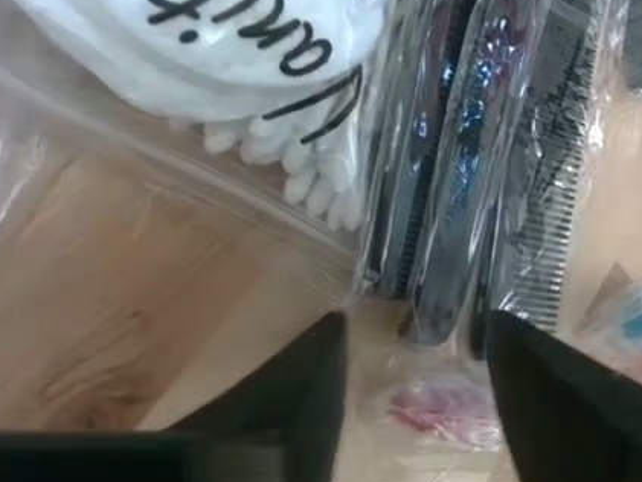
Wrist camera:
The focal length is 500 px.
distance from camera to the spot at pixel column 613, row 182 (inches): 5.9
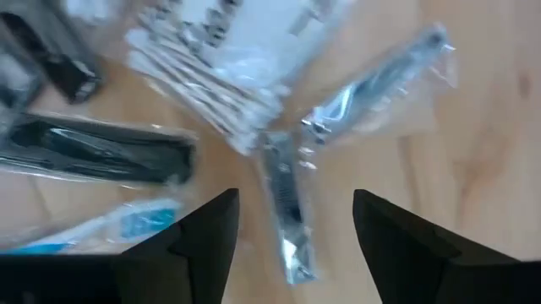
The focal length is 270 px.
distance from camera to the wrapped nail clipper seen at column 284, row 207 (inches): 5.8
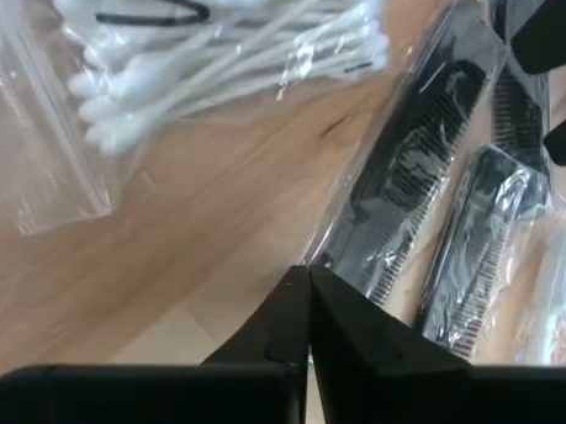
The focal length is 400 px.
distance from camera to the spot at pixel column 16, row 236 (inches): 3.1
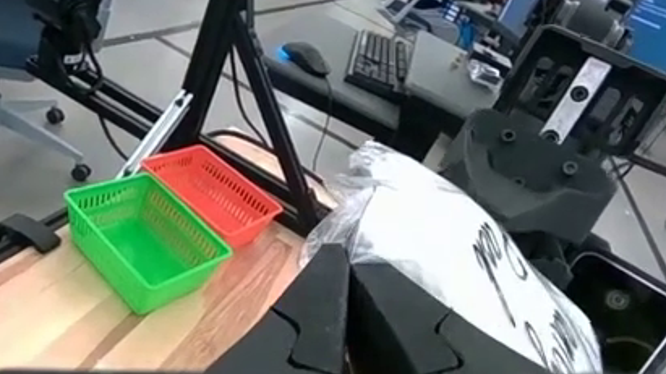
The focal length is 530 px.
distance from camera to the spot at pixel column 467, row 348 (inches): 2.6
